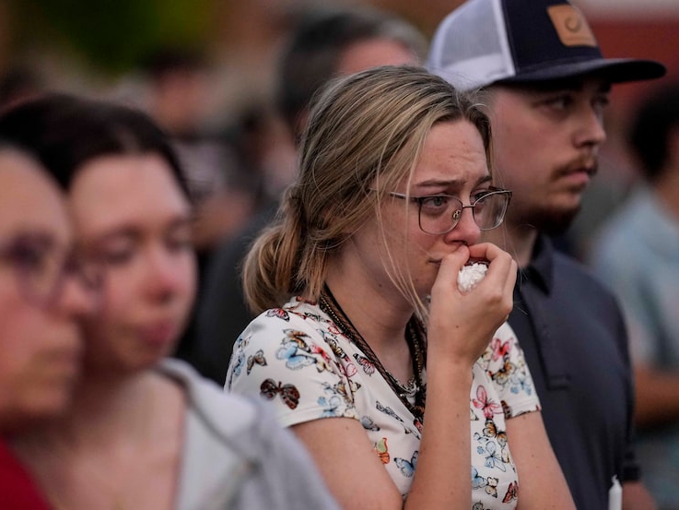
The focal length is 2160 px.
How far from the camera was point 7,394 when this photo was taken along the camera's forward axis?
286 centimetres

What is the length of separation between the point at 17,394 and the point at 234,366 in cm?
155

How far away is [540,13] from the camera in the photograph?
6.38 m

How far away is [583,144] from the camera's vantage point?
6.20 metres

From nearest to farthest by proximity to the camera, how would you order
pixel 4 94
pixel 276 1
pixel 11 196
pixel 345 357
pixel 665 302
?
pixel 11 196 → pixel 345 357 → pixel 665 302 → pixel 4 94 → pixel 276 1

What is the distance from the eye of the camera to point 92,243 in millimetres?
3025

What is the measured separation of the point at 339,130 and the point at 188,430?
1.45m

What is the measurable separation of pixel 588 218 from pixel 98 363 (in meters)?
10.9

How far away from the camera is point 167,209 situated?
3119 millimetres

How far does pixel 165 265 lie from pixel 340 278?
62.6 inches

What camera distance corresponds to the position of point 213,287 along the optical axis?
22.1ft

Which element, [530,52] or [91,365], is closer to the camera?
[91,365]

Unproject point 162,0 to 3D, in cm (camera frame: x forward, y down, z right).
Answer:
(3368, -397, -276)

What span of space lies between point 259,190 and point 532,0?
324 inches

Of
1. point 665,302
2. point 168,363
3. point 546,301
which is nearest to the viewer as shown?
point 168,363

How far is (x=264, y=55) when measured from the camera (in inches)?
1854

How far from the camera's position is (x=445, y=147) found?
14.6 feet

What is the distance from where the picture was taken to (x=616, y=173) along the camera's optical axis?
58.2 feet

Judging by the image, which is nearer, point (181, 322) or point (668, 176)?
point (181, 322)

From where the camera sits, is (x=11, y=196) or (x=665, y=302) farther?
(x=665, y=302)

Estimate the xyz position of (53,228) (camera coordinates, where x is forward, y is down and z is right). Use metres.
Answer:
(2.91, -0.04, -0.38)

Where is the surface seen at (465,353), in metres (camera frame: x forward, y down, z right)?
(4.18, 0.19, 0.24)

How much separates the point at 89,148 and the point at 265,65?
43011mm
